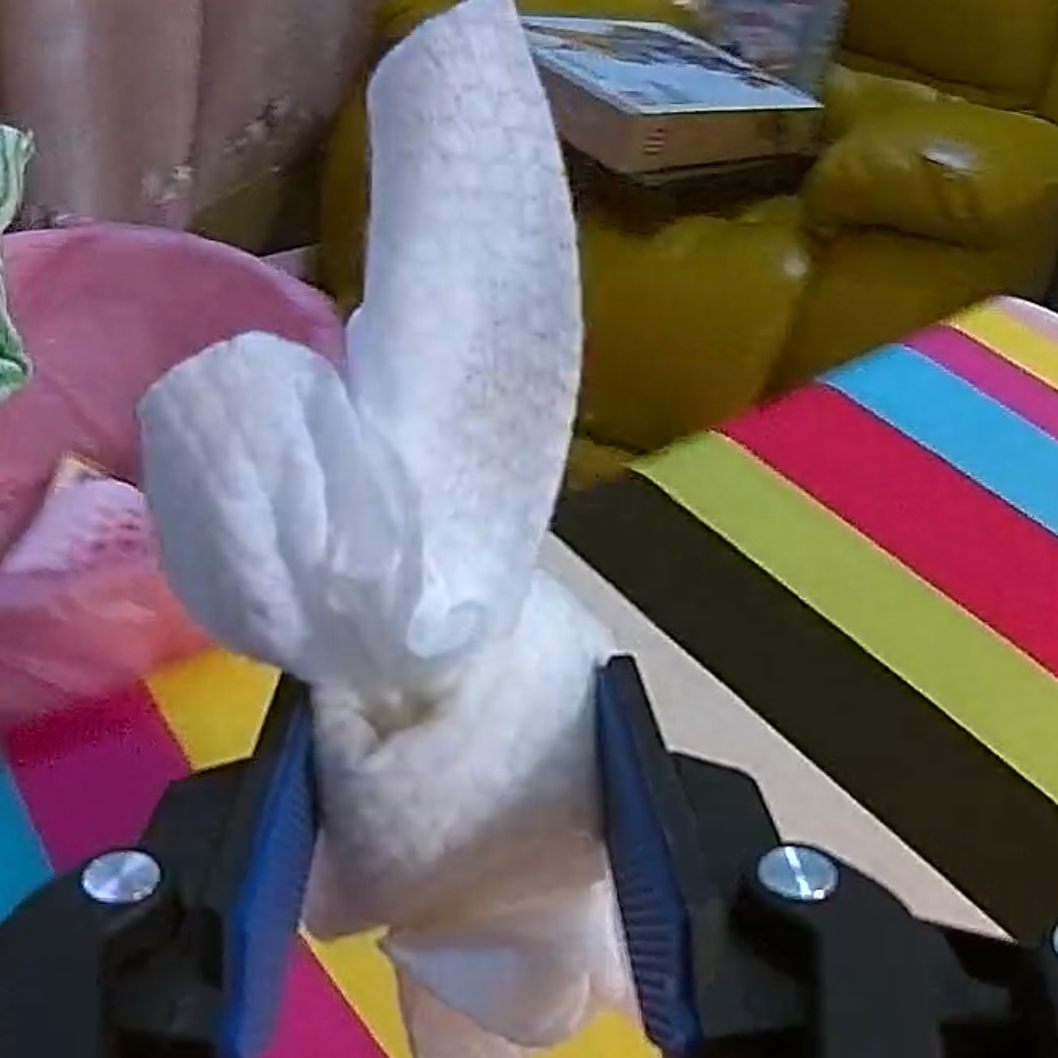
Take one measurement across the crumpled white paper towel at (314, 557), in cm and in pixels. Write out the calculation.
Physical size ≈ 4.5 cm
Edges: (165, 568), (549, 541)
Size in the image = √((549 - 165)² + (568 - 541)²) = 385 px
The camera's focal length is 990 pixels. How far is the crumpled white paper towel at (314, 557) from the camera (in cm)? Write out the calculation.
Distance = focal length · physical size / size in the image = 990 · 4.5 / 385 = 11.6 cm
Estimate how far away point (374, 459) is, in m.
0.11
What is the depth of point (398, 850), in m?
0.10
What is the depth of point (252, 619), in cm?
10.2
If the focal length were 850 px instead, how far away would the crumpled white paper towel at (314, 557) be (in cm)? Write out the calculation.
Distance = focal length · physical size / size in the image = 850 · 4.5 / 385 = 9.9 cm
